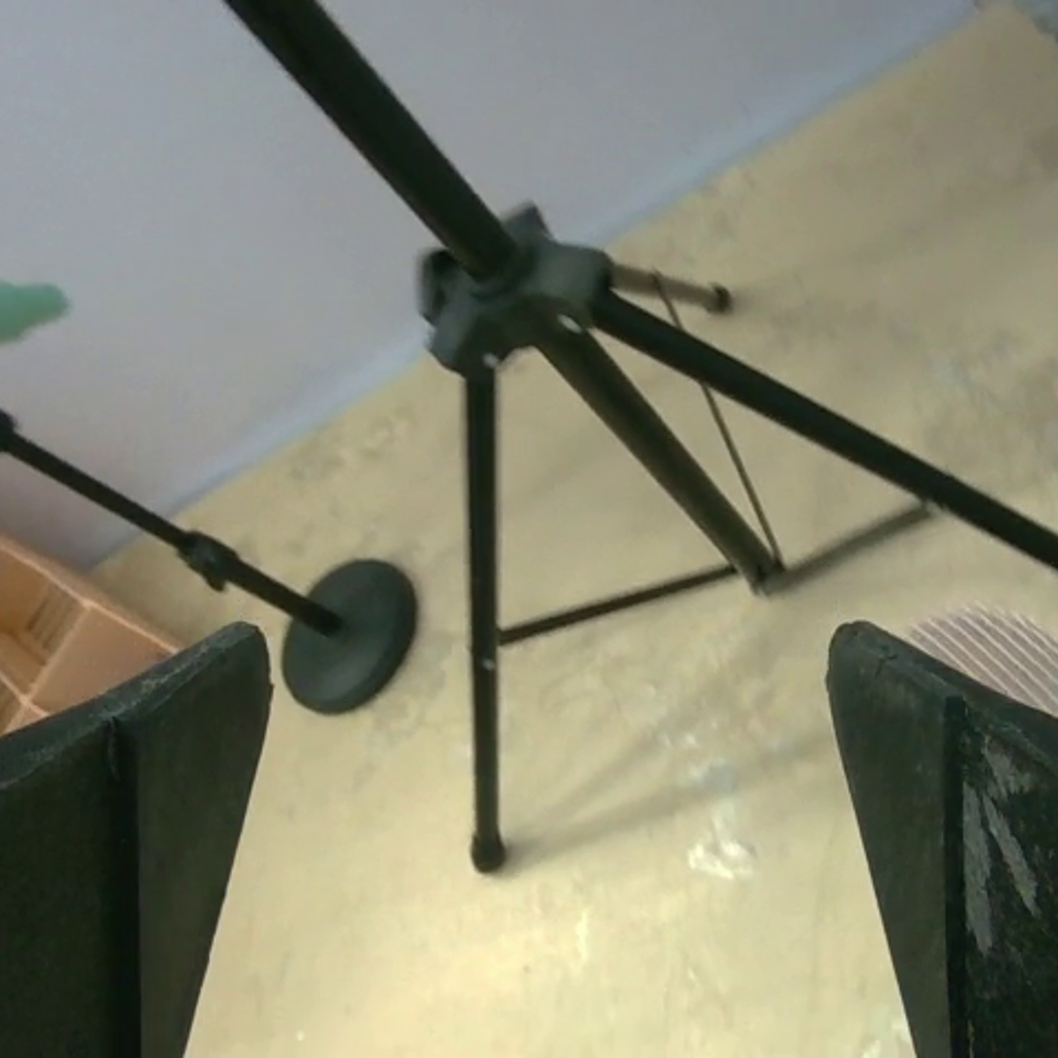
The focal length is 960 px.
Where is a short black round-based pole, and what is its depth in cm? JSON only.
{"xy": [342, 666], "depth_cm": 63.0}
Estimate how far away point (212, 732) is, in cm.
12.5
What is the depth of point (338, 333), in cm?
78.2
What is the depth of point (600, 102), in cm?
66.4
